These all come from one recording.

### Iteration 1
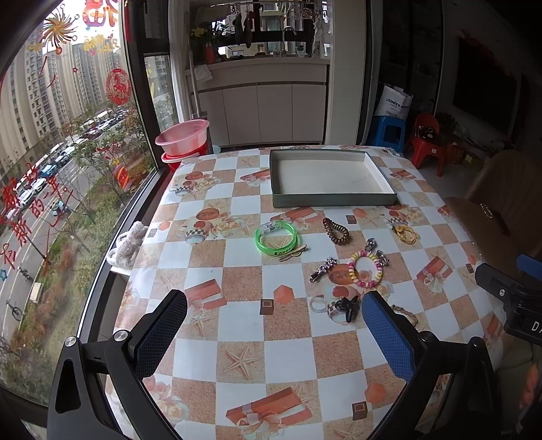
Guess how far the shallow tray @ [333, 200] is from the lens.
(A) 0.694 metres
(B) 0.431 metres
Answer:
B
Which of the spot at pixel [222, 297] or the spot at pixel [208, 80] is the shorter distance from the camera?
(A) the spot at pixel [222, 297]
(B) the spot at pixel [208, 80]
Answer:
A
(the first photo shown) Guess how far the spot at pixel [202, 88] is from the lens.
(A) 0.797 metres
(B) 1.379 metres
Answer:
B

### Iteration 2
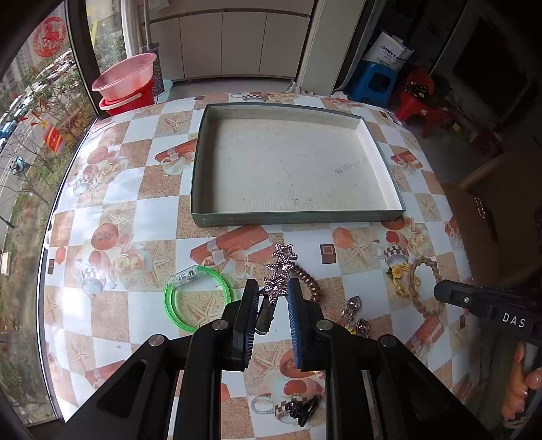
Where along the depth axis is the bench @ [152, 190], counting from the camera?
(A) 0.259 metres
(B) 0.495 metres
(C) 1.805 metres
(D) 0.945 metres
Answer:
A
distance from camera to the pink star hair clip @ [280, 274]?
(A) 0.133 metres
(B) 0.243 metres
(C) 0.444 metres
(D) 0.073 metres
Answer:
A
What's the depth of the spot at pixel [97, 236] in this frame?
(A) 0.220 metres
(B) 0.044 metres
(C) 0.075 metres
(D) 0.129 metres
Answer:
A
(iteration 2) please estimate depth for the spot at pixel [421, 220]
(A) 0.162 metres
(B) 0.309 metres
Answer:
B
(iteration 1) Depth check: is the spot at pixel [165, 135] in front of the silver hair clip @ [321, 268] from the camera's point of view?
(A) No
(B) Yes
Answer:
A
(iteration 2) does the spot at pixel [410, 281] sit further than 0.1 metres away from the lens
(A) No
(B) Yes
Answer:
B
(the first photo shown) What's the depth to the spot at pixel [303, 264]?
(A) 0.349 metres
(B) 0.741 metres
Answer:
A
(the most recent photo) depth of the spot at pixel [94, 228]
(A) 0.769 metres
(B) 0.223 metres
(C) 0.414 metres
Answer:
B
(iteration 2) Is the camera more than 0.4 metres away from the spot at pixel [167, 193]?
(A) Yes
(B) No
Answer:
B
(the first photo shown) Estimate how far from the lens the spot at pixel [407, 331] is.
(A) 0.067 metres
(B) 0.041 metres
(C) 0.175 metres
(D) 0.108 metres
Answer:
A
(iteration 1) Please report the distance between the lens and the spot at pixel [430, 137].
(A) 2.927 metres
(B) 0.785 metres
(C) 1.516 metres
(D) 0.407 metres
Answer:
C
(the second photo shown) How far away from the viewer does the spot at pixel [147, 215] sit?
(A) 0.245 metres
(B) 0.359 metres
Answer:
A
